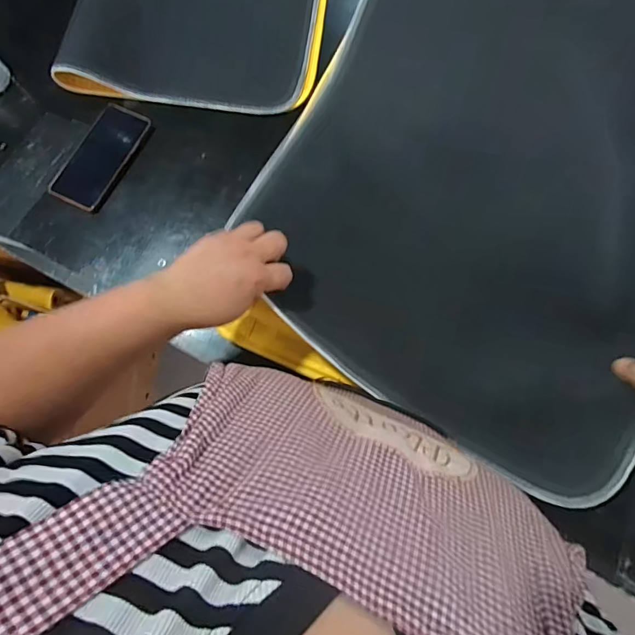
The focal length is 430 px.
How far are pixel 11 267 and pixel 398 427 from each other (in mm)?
1319

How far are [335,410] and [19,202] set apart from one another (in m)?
0.575

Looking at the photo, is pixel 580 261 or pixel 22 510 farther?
pixel 580 261

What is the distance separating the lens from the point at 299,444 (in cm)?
27.4

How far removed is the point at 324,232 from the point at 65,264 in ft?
1.194

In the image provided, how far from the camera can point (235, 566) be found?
20.1 cm

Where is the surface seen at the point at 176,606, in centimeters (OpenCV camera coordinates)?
(-5.6, 11.2, 18.1)

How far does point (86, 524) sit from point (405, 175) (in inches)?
19.76

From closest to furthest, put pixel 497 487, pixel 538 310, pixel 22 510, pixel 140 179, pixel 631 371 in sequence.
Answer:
pixel 22 510 → pixel 497 487 → pixel 631 371 → pixel 538 310 → pixel 140 179

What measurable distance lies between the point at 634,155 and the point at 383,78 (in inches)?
12.24

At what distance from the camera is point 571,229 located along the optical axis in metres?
0.497

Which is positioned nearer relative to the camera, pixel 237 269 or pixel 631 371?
pixel 237 269

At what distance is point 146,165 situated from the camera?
2.039ft

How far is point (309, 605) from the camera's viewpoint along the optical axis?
197 millimetres

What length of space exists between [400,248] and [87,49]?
1.826ft

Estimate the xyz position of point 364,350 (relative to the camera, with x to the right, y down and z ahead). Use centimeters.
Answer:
(6.0, 3.9, 56.5)

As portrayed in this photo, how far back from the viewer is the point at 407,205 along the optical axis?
0.560 m

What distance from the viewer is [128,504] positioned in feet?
0.653

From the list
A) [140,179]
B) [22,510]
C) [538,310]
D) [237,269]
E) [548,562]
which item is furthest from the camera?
[140,179]

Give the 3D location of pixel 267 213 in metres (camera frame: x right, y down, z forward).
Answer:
(-0.061, -0.129, 0.512)

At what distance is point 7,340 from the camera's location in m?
0.345

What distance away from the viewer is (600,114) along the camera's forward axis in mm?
480

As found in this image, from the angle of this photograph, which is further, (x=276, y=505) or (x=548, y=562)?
(x=548, y=562)
